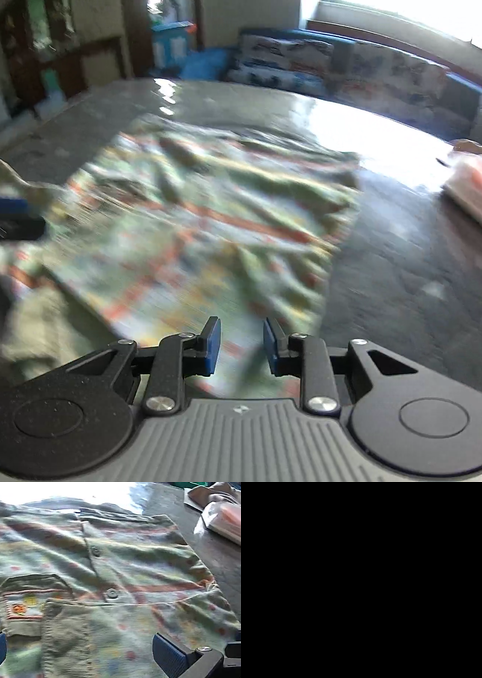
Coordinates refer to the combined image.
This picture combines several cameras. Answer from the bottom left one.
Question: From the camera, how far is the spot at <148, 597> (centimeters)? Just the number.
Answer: 30.4

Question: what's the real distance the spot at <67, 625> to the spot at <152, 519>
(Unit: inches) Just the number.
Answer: 11.4

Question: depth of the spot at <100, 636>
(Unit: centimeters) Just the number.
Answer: 21.9

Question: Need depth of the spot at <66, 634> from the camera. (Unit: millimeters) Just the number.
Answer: 209

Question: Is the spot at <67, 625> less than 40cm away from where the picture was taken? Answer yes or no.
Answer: yes

